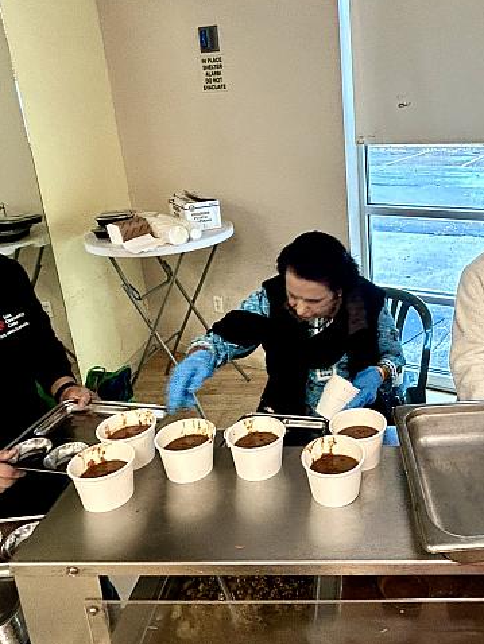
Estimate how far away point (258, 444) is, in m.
0.838
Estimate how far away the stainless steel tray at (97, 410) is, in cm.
132.1
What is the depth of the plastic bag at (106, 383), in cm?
216.6
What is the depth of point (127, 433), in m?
0.923
